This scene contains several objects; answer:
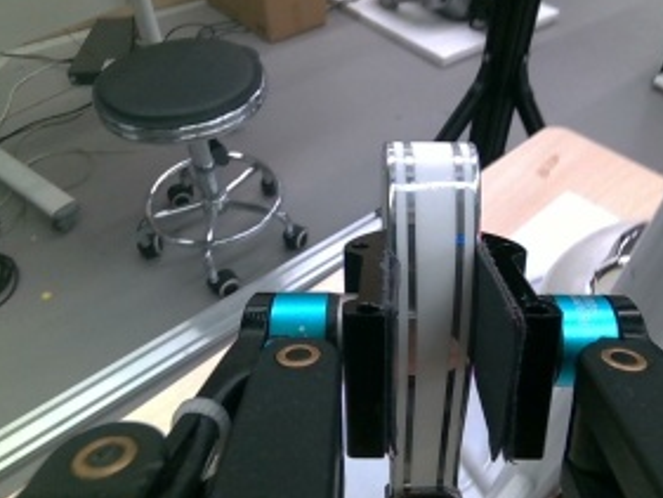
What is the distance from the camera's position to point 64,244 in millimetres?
1318

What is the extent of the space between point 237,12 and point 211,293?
1412mm

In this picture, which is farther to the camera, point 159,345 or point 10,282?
point 10,282

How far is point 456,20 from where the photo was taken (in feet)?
6.795

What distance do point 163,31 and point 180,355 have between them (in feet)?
5.040

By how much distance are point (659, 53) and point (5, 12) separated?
2.281 meters

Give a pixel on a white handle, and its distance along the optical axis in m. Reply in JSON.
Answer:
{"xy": [430, 324], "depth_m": 0.085}

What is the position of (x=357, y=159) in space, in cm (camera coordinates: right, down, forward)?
(8.0, -26.5, 151.9)

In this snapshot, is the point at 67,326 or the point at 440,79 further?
the point at 440,79

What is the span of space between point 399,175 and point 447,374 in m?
0.035

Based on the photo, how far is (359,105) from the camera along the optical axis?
172.1cm

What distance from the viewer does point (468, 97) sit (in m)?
1.237

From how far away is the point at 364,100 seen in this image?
1.735 meters

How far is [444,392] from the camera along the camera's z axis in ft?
0.284

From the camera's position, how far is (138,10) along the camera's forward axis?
1.559 metres

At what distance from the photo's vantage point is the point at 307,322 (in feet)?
0.273

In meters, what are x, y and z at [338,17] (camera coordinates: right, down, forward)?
(0.035, -0.981, 2.180)

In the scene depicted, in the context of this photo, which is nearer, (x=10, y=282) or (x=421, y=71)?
(x=10, y=282)
